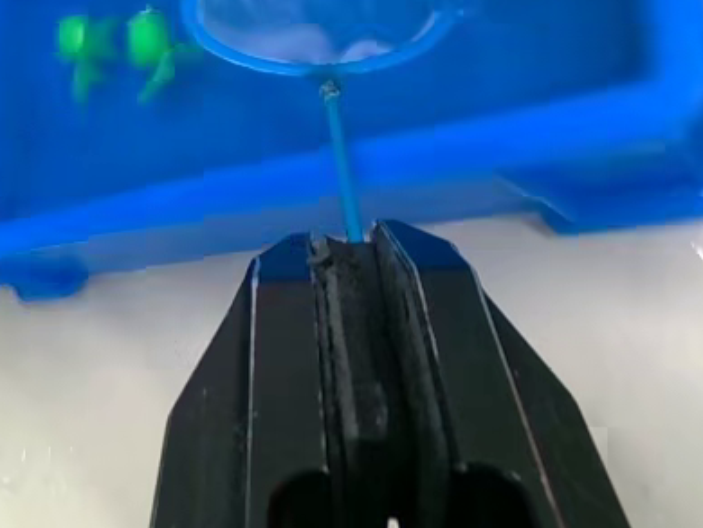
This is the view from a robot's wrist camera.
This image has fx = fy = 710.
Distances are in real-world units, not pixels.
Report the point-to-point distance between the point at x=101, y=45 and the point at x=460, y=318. 26.6 cm.
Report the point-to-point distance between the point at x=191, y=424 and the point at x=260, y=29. 15.5 cm.
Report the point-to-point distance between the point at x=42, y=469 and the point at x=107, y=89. 16.6 cm.
